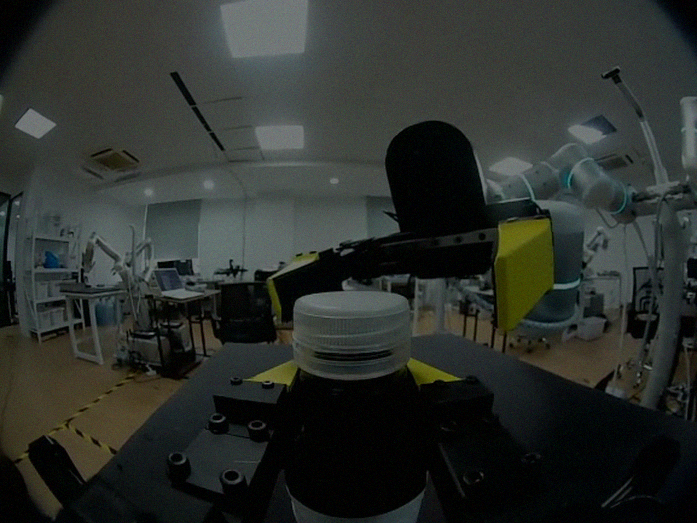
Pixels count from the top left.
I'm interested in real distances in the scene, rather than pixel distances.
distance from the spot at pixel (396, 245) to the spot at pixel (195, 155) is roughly 3.30 m
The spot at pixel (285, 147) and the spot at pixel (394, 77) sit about 1.54 m from each other.
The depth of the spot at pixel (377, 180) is 3.70 m.
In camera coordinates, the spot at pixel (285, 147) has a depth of 2.70 m.
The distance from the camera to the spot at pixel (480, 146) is 2.70 m.
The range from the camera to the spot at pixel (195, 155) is 2.54 m.
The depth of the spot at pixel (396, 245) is 0.19 m.
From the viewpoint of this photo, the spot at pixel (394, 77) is 1.62 m away.
